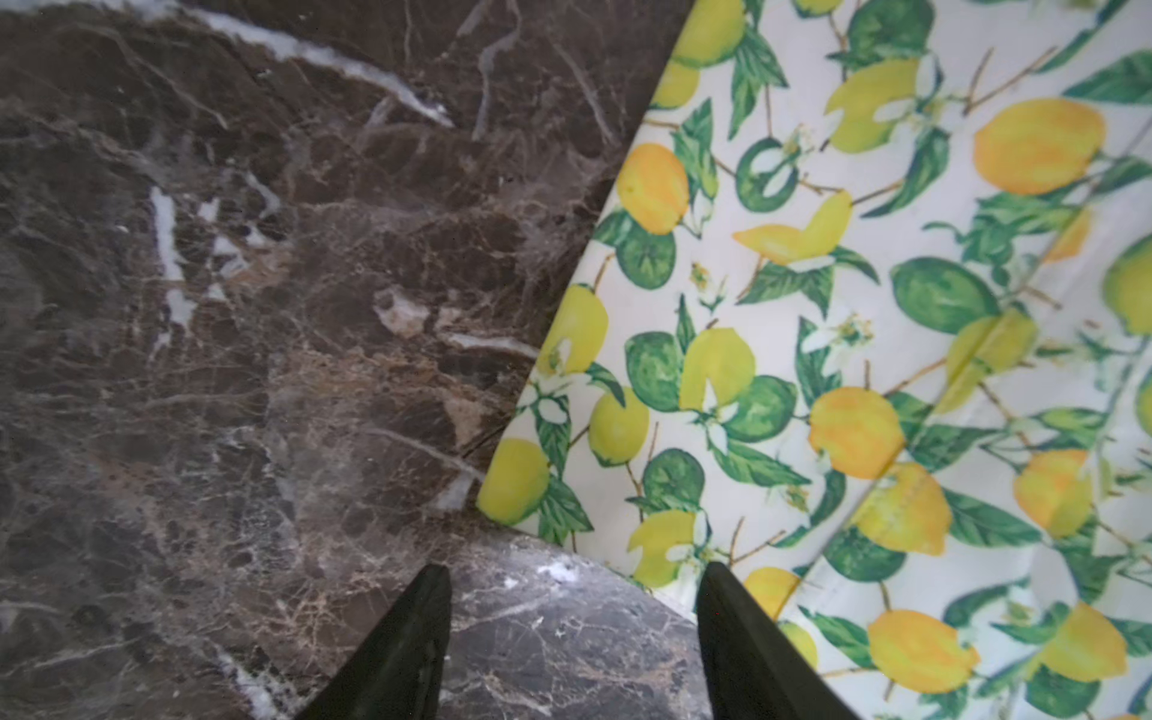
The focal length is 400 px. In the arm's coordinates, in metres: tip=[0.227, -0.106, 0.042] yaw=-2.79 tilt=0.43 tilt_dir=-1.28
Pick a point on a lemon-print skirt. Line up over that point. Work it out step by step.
Lemon-print skirt: pixel (837, 396)
Spot straight below the gripper: (569, 535)
Error right in the picture ≈ 0.077 m
Error up in the picture ≈ 0.039 m
Picture right, in the arm's axes = (cos(yaw), sin(yaw)) = (cos(-2.79), sin(-2.79)) = (-0.939, -0.344)
Picture up, in the arm's axes = (-sin(yaw), cos(yaw)) = (0.344, -0.939)
Move = error right × picture right + error up × picture up = 0.077 × (-0.939, -0.344) + 0.039 × (0.344, -0.939) = (-0.059, -0.063) m
Target = tip + move = (0.227, -0.106) + (-0.059, -0.063) = (0.168, -0.169) m
Length of the move = √((-0.059)² + (-0.063)²) = 0.086 m
Lined up before moving (within 0.02 m)? 0.086 ≥ 0.02, so no
